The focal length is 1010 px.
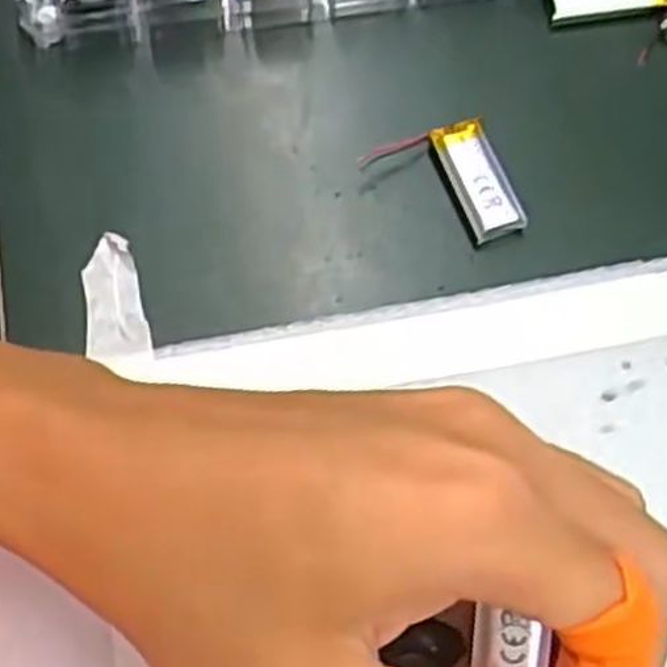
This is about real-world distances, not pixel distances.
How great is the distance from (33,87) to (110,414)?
0.210 meters

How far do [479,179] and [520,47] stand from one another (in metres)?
0.064

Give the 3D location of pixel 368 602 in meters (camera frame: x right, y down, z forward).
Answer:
(0.006, 0.049, 0.182)

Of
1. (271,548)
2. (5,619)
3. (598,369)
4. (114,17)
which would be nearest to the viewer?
(271,548)

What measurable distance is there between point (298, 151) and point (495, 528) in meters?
0.178

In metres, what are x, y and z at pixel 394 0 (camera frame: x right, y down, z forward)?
(0.020, -0.112, 0.353)

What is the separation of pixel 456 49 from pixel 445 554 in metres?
0.219

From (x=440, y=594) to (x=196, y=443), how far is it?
0.177 feet

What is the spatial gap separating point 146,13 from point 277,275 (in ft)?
0.333

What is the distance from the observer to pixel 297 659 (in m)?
0.181

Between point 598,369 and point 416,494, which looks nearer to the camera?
point 416,494

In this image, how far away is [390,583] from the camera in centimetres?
18.1

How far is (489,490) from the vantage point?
0.182 m

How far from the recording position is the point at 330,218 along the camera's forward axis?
1.031 feet

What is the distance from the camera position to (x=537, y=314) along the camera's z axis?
289 millimetres

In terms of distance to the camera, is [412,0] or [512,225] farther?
[412,0]

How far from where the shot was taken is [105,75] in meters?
0.358

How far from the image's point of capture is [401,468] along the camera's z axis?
0.185 m

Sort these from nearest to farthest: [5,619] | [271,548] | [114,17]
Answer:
1. [271,548]
2. [5,619]
3. [114,17]

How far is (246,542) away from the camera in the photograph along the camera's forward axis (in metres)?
0.181

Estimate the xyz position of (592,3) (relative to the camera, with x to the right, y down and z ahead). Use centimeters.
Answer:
(8.5, -10.8, 34.9)

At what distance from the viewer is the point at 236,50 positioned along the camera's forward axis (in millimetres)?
351

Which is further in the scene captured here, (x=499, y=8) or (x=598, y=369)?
(x=499, y=8)
